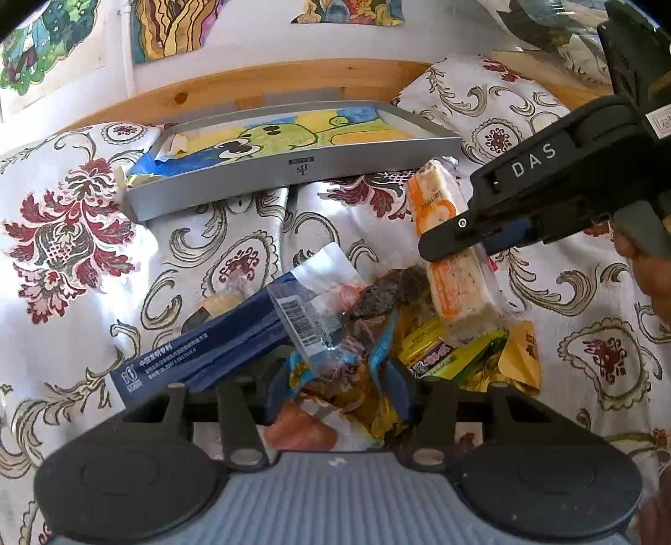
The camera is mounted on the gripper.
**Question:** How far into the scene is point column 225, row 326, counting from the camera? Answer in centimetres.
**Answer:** Looks like 17.1 cm.

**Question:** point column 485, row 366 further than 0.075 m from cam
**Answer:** Yes.

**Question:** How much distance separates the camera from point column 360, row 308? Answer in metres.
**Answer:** Close to 0.168 m.

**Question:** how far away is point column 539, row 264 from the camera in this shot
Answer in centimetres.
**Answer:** Roughly 24.2 cm.

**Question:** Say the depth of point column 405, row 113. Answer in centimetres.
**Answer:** 39.3 cm or so.

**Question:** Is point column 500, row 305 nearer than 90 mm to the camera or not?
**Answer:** No.

